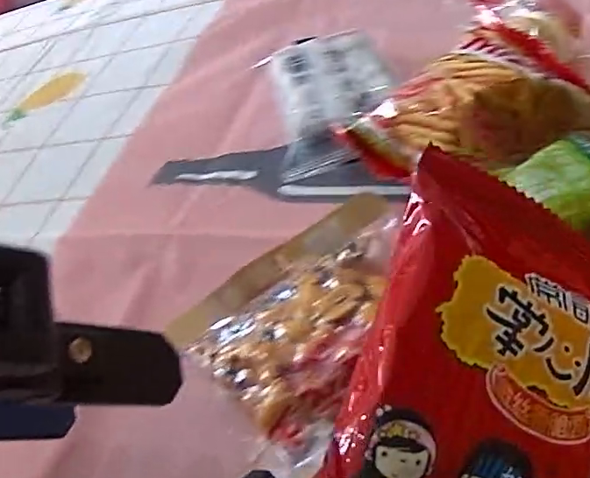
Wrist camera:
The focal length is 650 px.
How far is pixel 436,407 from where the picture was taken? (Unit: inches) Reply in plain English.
The depth of pixel 436,407 is 4.5 in.
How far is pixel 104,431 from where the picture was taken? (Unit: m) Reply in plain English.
Pixel 104,431 appears at a camera distance of 0.216 m.
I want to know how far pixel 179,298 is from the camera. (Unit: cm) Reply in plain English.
Seen from the camera, pixel 179,298 lies at a depth of 25.1 cm.
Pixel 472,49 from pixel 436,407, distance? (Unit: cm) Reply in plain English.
The direct distance between pixel 472,49 and pixel 436,407 works out to 16.9 cm.
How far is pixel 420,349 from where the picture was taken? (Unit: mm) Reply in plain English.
Relative to the camera, pixel 420,349 sits at a depth of 116 mm.
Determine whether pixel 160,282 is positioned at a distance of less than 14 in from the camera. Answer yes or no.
yes
